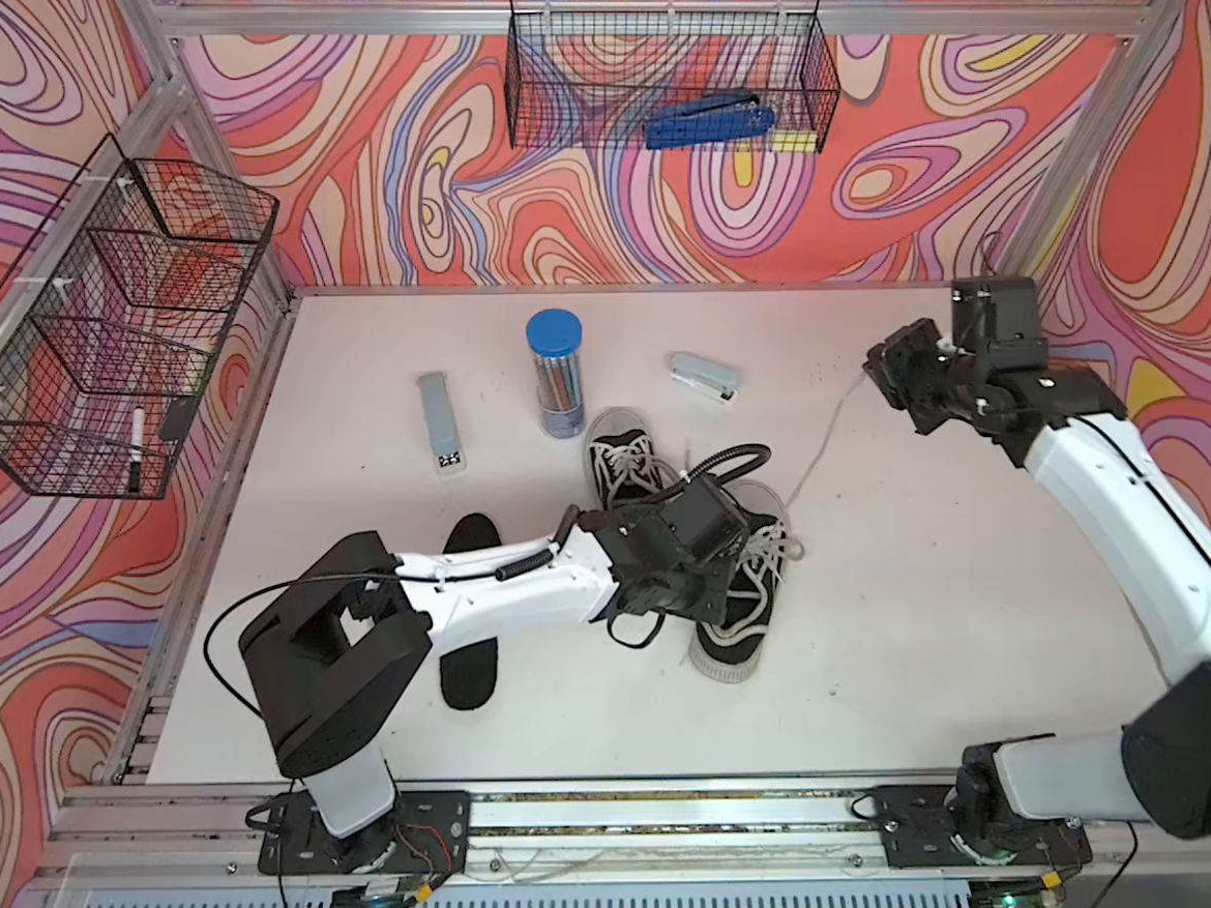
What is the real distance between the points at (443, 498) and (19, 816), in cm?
50.1
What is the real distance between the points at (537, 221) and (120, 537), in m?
0.68
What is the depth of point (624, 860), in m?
0.74
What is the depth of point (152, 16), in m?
0.88
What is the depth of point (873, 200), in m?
1.16
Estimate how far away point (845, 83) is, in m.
1.01
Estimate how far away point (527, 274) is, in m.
1.25
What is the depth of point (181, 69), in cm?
94.4
